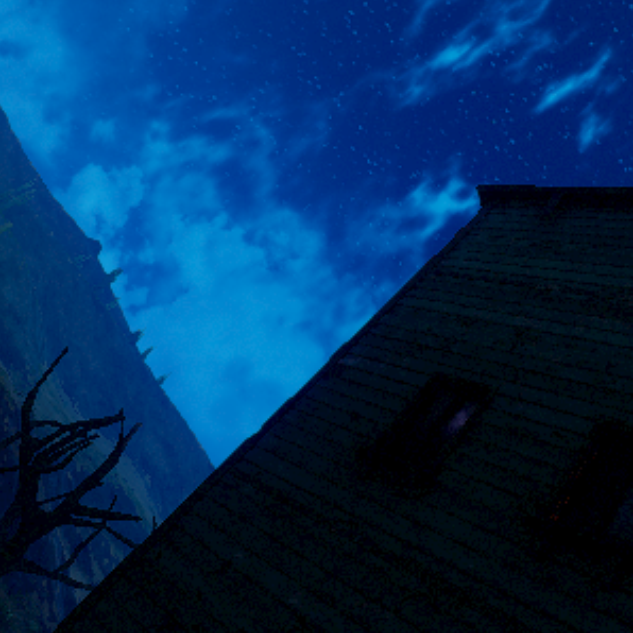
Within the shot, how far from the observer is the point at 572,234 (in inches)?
365

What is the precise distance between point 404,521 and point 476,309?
10.6 ft

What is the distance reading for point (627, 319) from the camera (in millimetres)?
7456

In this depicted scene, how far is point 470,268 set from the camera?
956 cm

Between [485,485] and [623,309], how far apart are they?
9.18 feet

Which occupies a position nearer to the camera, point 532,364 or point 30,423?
point 532,364

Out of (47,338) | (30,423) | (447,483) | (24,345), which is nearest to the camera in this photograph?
(447,483)

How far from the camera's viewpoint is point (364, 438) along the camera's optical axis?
7.64 metres

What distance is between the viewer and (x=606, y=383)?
6.85m

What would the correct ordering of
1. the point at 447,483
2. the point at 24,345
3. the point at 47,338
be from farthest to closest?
the point at 47,338, the point at 24,345, the point at 447,483

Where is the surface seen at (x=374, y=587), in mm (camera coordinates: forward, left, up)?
(6106, -527, -2249)

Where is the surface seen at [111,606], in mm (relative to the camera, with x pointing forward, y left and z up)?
(7166, 1958, -2753)

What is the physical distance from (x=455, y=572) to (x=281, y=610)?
1.57m

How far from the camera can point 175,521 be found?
7.73m

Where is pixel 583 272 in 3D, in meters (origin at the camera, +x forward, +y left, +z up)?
(8.47, -3.42, 0.59)

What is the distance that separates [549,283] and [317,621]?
16.0ft

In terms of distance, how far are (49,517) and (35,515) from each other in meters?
0.31

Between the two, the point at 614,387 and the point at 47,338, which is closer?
the point at 614,387

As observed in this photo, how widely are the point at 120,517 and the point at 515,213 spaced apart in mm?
10234

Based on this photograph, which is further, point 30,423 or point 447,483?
point 30,423

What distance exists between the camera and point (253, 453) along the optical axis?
26.8 feet

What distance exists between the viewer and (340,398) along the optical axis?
27.4 feet

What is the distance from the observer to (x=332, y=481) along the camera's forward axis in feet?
23.9
